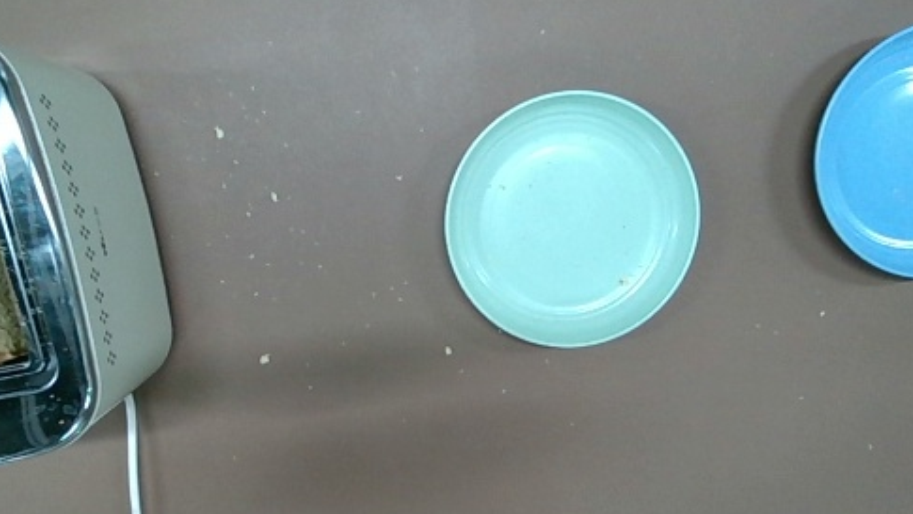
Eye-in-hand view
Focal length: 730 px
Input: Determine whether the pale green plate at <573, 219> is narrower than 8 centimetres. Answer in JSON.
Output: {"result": false}
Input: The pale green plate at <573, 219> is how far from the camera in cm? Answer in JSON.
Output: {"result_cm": 57.6}
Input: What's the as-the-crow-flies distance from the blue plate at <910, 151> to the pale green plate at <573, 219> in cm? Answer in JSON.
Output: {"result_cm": 26.8}
